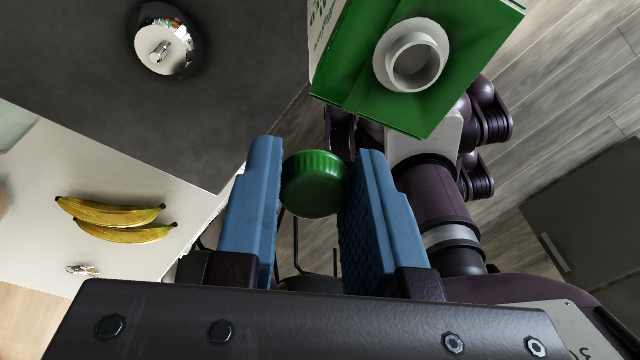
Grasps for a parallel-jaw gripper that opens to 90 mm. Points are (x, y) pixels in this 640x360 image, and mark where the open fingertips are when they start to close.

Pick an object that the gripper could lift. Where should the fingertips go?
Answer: [[365, 88], [461, 23]]

